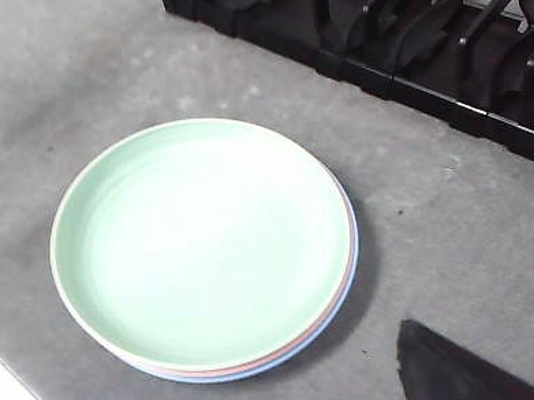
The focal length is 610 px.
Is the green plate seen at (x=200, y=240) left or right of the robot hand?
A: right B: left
A: right
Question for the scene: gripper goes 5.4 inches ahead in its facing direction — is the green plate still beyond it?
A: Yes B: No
A: Yes
